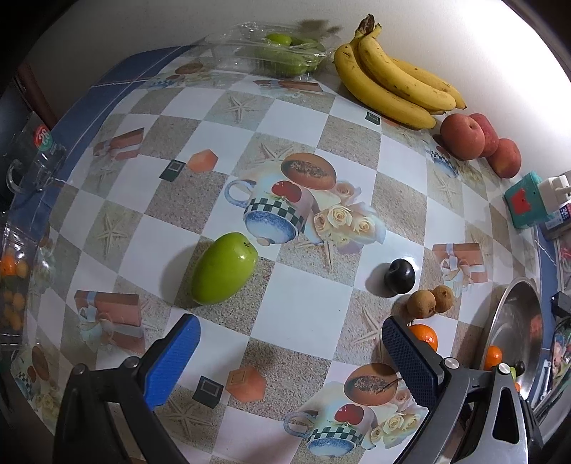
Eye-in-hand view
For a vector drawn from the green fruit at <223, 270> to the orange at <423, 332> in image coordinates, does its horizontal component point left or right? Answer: right
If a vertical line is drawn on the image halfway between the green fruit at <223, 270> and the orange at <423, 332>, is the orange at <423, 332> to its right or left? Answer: right
